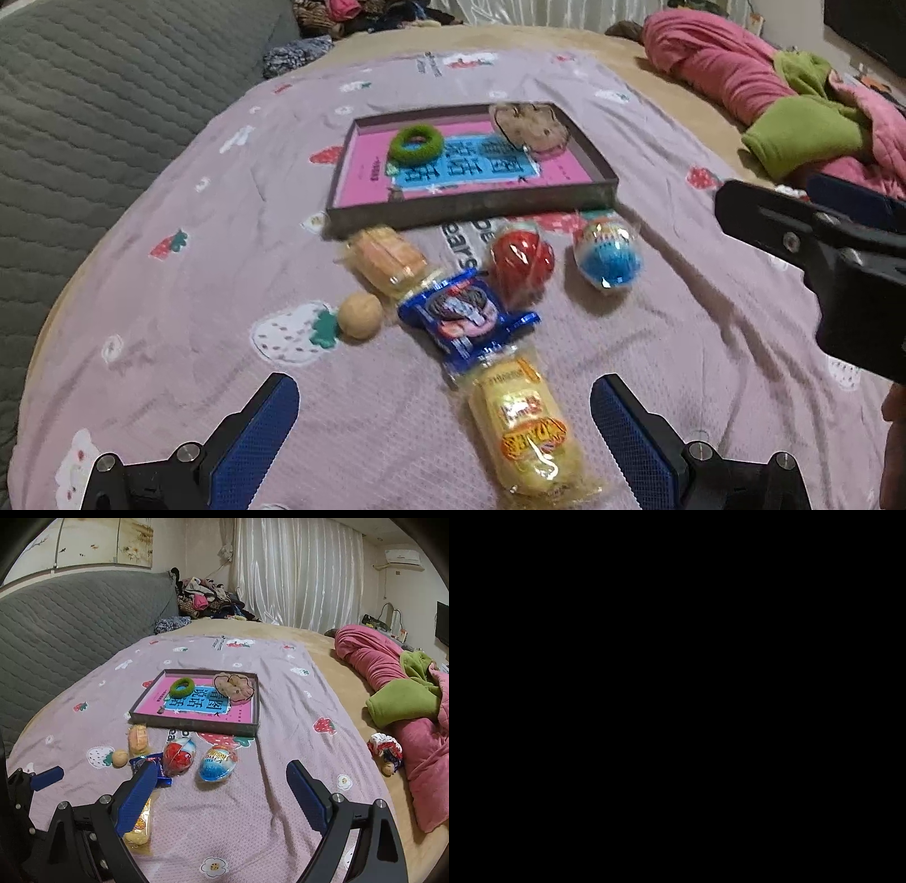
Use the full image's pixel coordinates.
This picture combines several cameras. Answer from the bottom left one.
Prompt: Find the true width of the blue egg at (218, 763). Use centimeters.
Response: 4.6 cm

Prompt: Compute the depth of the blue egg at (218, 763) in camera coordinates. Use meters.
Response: 0.242 m

